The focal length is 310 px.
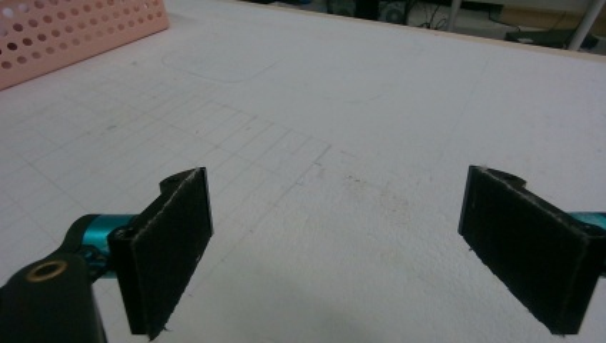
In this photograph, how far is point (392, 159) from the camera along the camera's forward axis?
0.228m

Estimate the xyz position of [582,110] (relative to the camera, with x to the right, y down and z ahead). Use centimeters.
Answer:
(23.5, -5.1, 25.9)

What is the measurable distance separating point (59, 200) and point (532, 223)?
267 mm

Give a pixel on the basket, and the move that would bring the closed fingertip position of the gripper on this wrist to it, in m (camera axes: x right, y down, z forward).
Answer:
(72, 27), offset (-0.290, -0.181, 0.264)

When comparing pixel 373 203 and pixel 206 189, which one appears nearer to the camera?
pixel 206 189

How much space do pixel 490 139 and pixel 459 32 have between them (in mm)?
2183

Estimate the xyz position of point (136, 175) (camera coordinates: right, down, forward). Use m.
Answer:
(-0.124, 0.003, 0.231)

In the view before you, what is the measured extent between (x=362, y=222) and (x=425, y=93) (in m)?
0.168

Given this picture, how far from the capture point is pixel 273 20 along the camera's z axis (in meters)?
0.470

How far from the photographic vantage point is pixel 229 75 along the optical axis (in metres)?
0.344

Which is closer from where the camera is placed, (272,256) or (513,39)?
(272,256)

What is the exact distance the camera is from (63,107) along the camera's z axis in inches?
12.28

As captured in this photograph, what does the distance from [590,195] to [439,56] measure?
21.5cm

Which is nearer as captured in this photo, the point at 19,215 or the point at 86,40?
the point at 19,215

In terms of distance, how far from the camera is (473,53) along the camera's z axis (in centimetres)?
34.9

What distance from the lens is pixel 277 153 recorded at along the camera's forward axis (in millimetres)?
239

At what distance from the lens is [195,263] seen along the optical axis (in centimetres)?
8.8

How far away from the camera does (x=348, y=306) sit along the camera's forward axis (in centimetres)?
15.2
